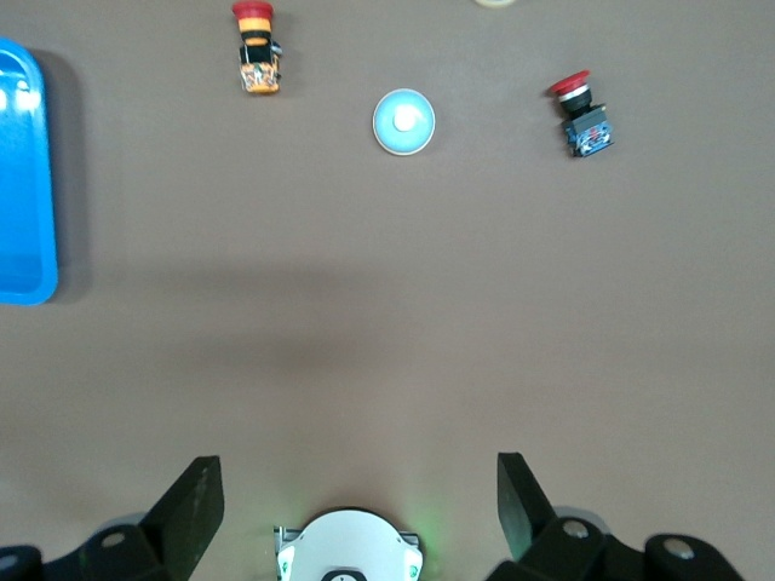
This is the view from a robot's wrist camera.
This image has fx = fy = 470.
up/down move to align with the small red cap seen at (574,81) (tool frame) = Up by 22.9 cm.
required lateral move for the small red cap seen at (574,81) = Right.
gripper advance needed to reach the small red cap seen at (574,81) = 31.4 cm.
